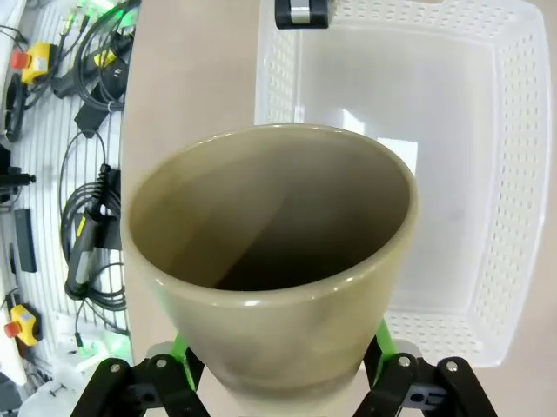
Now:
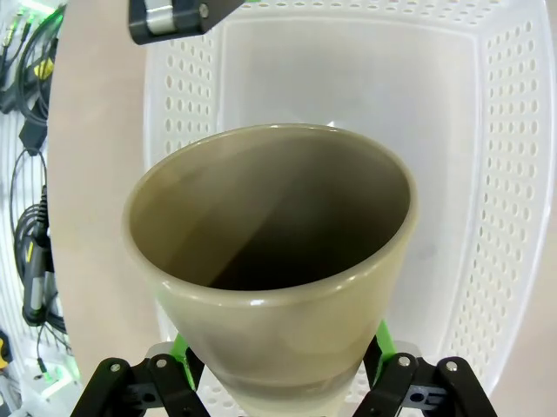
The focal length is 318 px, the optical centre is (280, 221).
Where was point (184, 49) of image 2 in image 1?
[279, 42]
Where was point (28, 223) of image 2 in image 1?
[78, 202]
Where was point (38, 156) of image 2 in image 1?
[95, 138]
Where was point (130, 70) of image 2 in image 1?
[212, 59]
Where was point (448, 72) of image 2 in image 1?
[472, 74]
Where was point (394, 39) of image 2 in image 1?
[431, 47]
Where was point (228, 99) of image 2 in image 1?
[300, 87]
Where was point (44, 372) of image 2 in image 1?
[80, 346]
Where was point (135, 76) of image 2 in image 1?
[216, 64]
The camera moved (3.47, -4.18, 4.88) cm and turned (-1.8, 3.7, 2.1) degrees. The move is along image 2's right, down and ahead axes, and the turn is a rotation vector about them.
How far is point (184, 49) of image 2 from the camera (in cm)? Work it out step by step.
In image 1: (279, 42)
Lens distortion: too large to triangulate
Estimated depth ~ 15.6 cm
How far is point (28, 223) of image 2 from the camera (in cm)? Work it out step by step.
In image 1: (78, 202)
Lens distortion: too large to triangulate
Estimated depth ~ 42.3 cm
